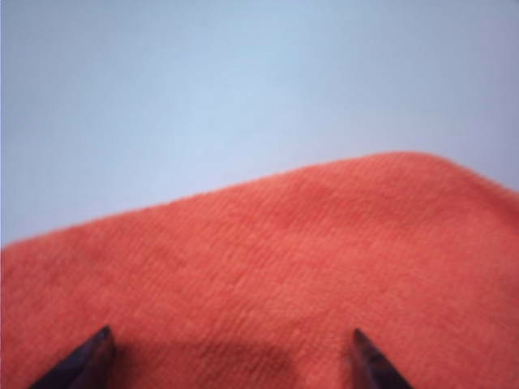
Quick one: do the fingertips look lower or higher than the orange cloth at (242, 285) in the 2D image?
Lower.
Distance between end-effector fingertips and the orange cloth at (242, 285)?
24mm.
